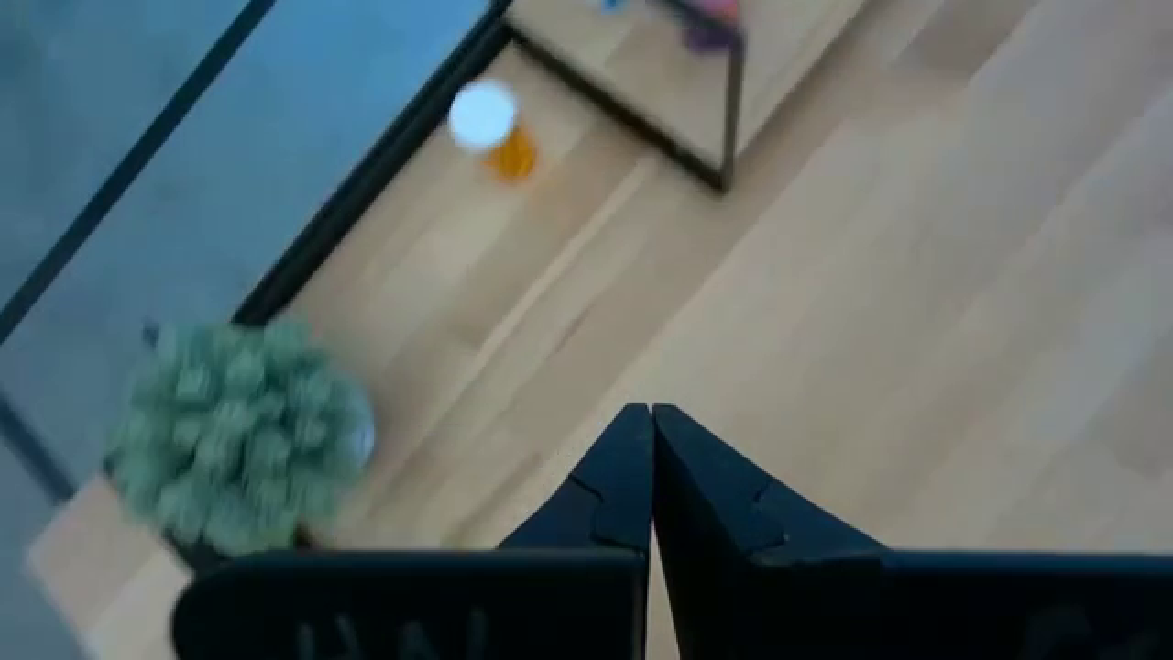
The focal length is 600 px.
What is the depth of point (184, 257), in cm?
140.6
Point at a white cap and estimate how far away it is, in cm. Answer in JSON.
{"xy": [482, 116], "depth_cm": 38.9}
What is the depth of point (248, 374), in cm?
33.2
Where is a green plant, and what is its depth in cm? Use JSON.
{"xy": [233, 461], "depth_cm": 31.9}
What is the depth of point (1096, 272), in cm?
36.8
